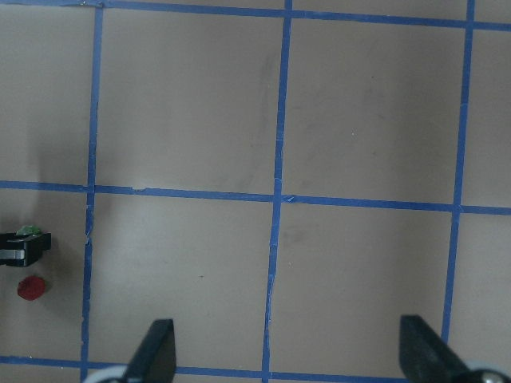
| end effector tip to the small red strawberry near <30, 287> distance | 17.2 inches |
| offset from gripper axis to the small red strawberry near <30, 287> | left: 11.9 inches; down: 3.7 inches |
